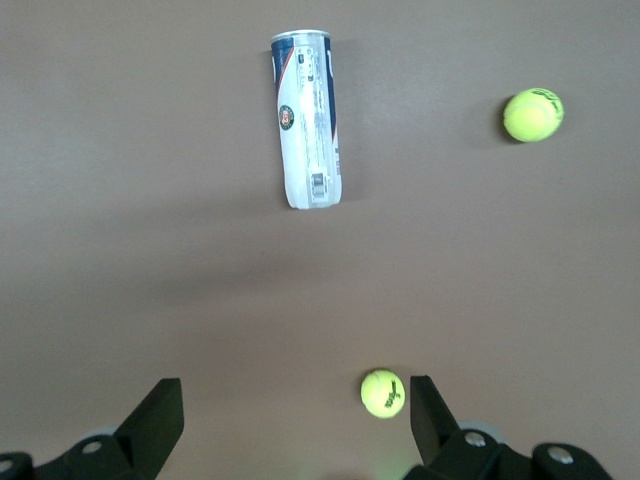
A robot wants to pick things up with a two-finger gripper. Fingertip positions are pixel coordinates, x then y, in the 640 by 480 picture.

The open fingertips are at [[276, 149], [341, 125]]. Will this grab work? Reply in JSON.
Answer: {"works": true}

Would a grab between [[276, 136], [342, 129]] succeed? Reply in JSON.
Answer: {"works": true}

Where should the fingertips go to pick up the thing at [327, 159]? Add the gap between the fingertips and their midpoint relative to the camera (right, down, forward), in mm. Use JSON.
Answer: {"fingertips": [[273, 128], [343, 123]], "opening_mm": 90, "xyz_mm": [-18, -149, 498]}

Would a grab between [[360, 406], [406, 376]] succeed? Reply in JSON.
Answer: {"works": true}

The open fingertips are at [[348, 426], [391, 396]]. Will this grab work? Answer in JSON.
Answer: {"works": false, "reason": "finger_hits_object"}

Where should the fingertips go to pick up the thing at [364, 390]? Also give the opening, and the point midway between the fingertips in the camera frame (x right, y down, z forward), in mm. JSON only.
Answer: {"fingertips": [[355, 396], [409, 385]], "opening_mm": 86, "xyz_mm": [94, 236, 609]}

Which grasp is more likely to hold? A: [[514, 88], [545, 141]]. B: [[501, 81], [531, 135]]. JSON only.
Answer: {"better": "A", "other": "finger_hits_object"}

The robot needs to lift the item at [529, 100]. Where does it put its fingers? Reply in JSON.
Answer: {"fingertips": [[529, 149], [530, 82]]}

